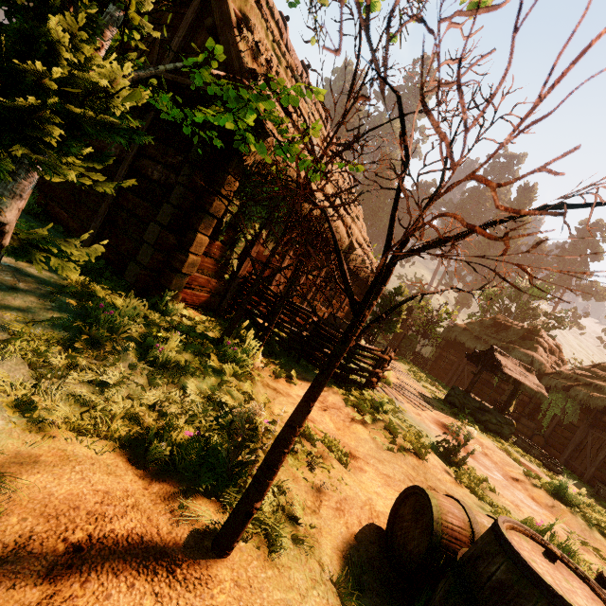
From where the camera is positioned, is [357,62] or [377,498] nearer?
[377,498]

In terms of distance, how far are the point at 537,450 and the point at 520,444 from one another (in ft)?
1.96

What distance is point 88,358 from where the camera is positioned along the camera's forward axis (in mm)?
3145

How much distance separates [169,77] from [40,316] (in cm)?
500

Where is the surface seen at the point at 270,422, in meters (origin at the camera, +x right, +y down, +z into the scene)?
(-0.28, 1.01, 2.56)

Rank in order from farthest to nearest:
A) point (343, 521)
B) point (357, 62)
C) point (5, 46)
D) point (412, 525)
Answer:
point (357, 62) → point (343, 521) → point (412, 525) → point (5, 46)

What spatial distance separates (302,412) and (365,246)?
38.9 feet

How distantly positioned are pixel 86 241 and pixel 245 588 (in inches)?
257

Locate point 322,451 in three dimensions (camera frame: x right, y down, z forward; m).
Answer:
(0.23, 1.76, 3.61)

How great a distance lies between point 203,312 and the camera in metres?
6.19

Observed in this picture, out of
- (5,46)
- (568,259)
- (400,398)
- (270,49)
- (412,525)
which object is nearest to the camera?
(5,46)

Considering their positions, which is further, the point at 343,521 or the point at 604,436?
the point at 604,436

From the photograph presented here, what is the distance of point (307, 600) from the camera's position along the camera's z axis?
5.99 ft

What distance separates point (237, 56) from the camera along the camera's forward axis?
16.2ft

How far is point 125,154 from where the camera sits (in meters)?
6.10

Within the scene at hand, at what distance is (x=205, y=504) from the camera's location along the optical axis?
7.07ft

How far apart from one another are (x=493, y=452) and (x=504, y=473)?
114 centimetres

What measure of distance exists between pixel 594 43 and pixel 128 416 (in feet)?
10.9

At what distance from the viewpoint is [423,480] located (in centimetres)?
446

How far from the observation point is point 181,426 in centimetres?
276

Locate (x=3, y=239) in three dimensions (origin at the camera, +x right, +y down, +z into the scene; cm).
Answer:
(-228, -49, 230)

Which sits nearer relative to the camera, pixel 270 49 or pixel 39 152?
pixel 39 152

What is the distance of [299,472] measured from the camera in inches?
118
